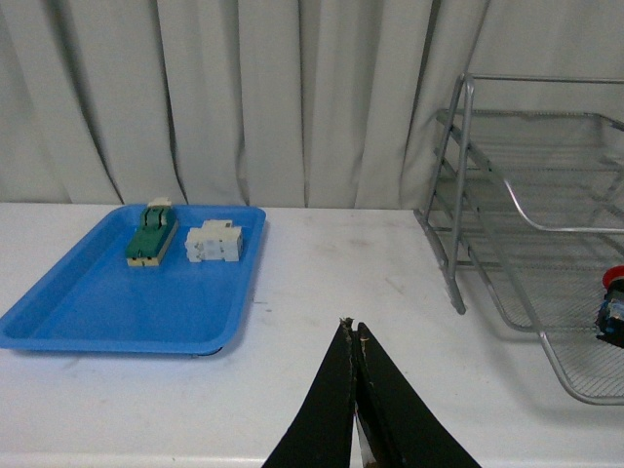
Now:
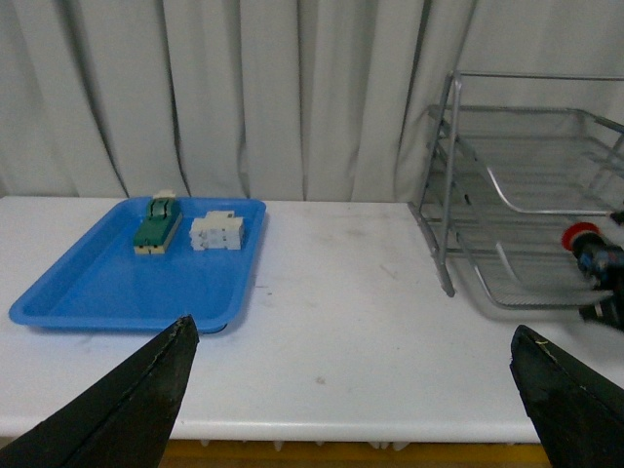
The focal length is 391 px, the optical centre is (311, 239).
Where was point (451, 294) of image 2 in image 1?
[462, 312]
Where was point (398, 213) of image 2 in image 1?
[403, 221]
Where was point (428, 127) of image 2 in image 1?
[436, 132]
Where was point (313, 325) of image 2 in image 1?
[315, 346]
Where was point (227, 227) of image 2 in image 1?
[225, 238]
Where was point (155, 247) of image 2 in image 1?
[149, 259]
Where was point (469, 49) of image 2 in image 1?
[481, 50]
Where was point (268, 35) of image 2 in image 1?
[268, 35]
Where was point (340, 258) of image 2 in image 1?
[344, 271]
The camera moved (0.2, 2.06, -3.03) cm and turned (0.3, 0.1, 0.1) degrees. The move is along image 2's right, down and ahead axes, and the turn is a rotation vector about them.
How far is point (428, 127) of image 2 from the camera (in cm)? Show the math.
In image 1: (436, 132)
Lens distortion: small
Corrected for the turn = (436, 132) rotated by (-0.3, -0.1, -0.1) degrees = (435, 134)
Disparity in x = 435 − 428 = 7 px, too small to triangulate
Depth by eye ≈ 66.2 cm
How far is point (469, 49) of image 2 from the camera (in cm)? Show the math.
In image 1: (481, 50)
Lens distortion: small
Corrected for the turn = (481, 50) rotated by (-0.3, -0.1, -0.1) degrees = (479, 52)
Disparity in x = 479 − 469 = 10 px
Pixels from centre = 479 − 311 = 168 px
Depth = (focal length × move right − pixels from centre × move ahead) ÷ disparity = (391 × 0.2 − 168 × (-3.03)) ÷ 10 = (78.2 − (-509.04)) ÷ 10 = 587.24 ÷ 10 = 58.7 cm
